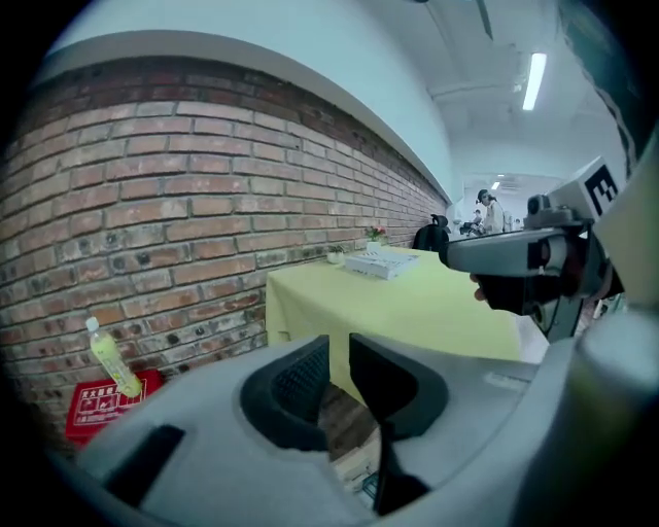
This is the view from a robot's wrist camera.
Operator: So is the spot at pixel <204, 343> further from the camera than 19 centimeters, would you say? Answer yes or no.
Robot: Yes
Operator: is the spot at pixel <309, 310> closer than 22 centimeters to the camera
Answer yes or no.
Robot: No
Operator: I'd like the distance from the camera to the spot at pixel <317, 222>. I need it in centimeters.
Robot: Estimated at 60.1 centimeters.
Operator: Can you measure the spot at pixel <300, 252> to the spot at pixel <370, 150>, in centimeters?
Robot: Straight line: 71.3 centimeters.
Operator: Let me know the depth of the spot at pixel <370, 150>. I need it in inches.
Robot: Its depth is about 30.1 inches.
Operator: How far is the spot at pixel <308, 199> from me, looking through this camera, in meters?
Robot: Close to 0.556 meters.
